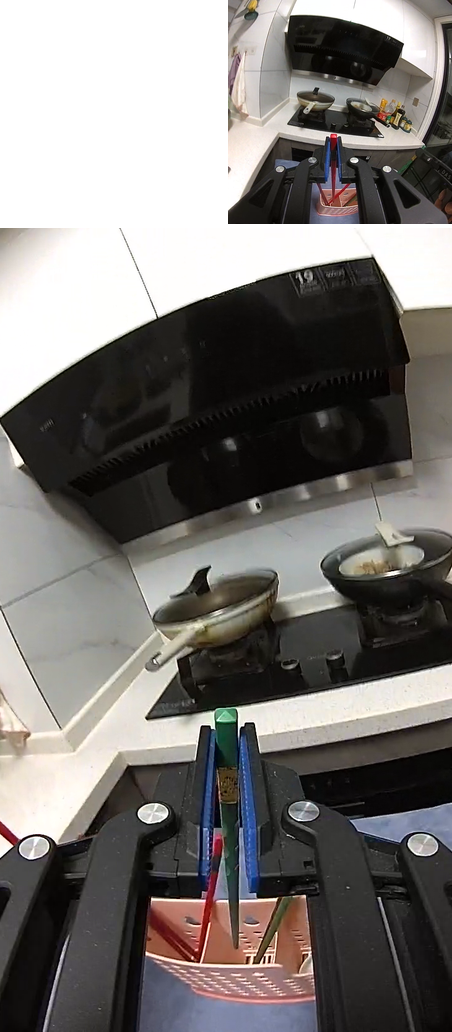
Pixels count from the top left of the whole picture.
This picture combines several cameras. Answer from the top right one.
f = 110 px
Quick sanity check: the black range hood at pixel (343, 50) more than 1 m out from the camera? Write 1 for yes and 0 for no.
0
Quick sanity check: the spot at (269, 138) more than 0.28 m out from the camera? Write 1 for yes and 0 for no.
1
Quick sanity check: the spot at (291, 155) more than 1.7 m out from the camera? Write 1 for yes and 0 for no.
0
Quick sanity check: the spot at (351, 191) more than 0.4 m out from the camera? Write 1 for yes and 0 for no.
0
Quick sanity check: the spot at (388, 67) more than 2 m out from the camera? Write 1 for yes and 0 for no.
0
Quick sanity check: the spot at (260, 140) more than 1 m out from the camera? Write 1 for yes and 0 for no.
0
